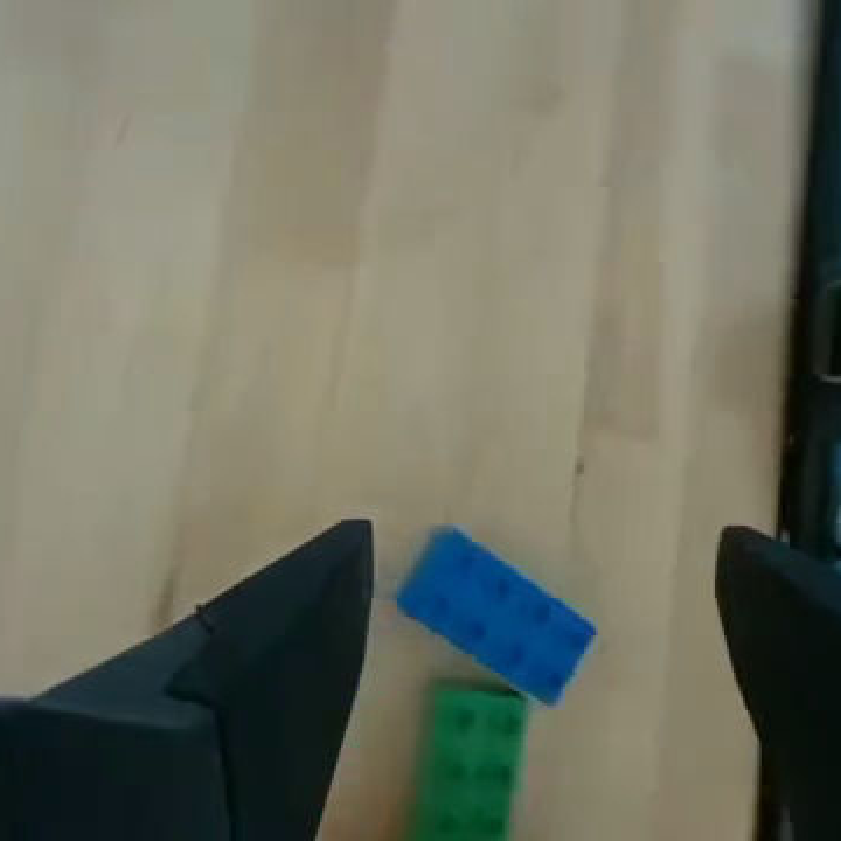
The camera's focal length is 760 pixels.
If y grows downward from the top of the photo, does the blue block at (496, 613) have a bigger y than the green block at (473, 753)? No.
Cropping in from just one edge, from which edge, top or bottom, would the blue block at (496, 613) survive longer than the green block at (473, 753)? Bottom.
